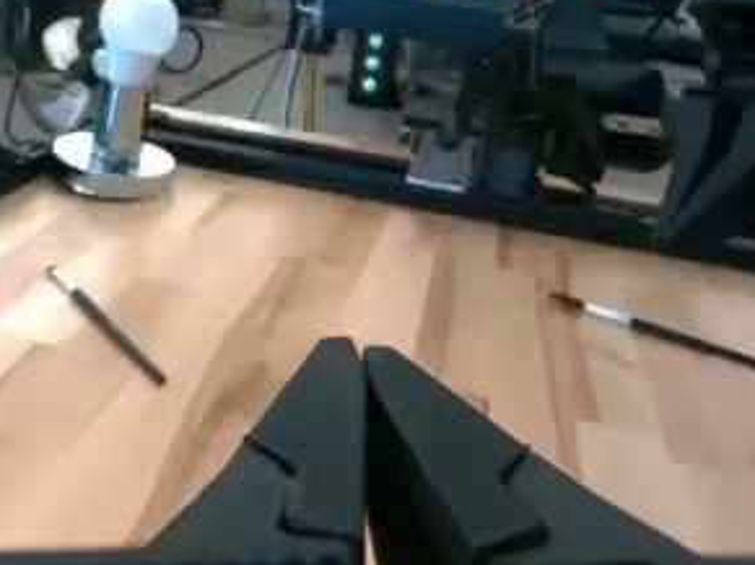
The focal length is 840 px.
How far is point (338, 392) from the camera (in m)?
0.088
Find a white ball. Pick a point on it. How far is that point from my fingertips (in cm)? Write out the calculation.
Where the fingertips would meet: at (370, 379), depth ≈ 11.0 cm
White ball: at (138, 9), depth ≈ 61.2 cm
Forward = object depth - fingertip depth = 61.2 - 11.0 = 50.2 cm
Right of the fingertips ≈ -12.2 cm
Down from the fingertips ≈ -18.2 cm
Total distance = √(forward² + right² + down²) = √(50.2² + (-12.2)² + (-18.2)²) = 54.8 cm
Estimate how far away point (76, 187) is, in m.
0.636
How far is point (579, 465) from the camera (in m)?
0.392
